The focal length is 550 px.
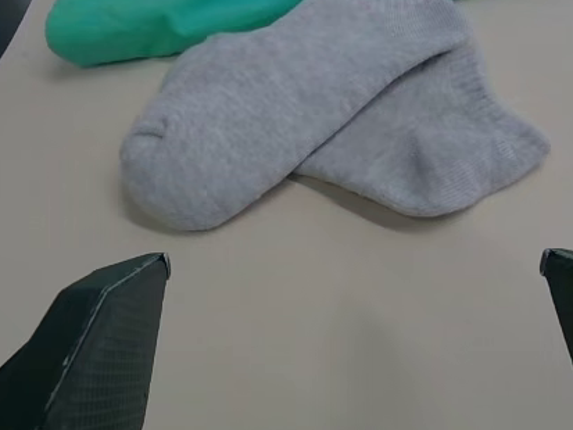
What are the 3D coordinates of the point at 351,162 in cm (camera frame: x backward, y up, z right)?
(-19.9, 1.9, 2.4)

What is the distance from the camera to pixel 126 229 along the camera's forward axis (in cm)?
21.7

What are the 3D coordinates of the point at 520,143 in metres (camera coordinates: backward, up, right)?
(-0.191, 0.025, 0.083)

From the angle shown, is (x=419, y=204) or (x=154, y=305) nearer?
(x=154, y=305)

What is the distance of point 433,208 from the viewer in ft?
0.603

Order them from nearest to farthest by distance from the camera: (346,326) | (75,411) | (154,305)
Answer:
(75,411), (154,305), (346,326)

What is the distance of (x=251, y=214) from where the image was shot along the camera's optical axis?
0.207 metres

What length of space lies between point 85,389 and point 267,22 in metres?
0.264

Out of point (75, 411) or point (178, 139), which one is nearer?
point (75, 411)

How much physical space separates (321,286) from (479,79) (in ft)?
0.349

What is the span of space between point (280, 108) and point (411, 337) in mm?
109

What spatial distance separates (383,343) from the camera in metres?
0.156

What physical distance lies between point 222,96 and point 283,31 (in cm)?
5.5

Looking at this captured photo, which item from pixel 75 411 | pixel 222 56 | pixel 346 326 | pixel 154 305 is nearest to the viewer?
pixel 75 411

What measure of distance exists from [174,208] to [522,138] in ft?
0.421

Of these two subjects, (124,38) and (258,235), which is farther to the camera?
(124,38)

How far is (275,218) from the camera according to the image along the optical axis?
0.666 ft

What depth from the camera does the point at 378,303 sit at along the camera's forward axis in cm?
16.8

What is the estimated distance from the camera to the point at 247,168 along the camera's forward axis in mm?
207

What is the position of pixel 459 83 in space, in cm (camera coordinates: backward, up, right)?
(-21.5, 5.2, 6.8)

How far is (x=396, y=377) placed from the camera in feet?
0.478

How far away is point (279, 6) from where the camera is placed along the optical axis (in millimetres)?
294

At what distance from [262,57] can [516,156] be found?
0.380 feet
